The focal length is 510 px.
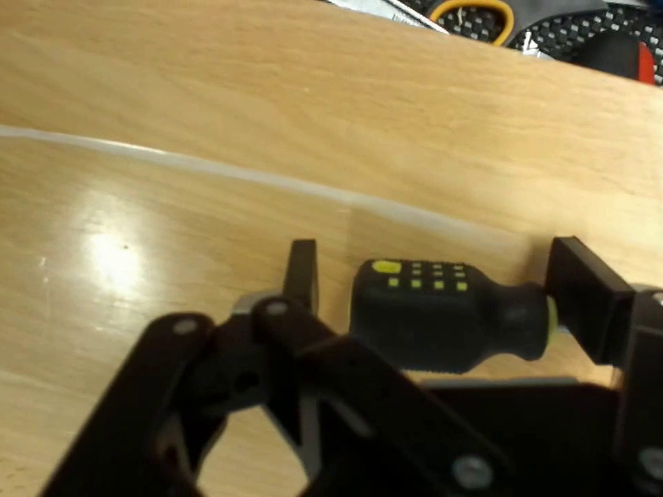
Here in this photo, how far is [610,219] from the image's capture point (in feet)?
0.559

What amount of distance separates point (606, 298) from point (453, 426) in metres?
0.075

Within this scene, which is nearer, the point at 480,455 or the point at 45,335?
the point at 480,455

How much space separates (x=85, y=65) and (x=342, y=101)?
0.090 m

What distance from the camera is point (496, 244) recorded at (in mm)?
175

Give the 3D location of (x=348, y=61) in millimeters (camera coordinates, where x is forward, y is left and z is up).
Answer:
(172, -6, 64)

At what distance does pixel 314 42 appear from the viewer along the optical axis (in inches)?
6.79

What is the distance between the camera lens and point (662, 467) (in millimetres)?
65

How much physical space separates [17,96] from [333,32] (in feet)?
0.373

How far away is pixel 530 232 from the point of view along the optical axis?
174 millimetres

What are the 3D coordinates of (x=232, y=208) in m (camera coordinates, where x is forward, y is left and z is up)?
(0.183, 0.035, 0.014)

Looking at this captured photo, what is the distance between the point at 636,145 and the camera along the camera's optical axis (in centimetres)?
16.6

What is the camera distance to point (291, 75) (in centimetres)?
17.5

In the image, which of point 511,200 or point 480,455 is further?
point 511,200

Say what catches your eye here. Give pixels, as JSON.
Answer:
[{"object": "screwdriver", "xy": [427, 317]}]

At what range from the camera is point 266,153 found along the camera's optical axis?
17.9 cm

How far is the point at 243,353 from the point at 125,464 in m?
0.035
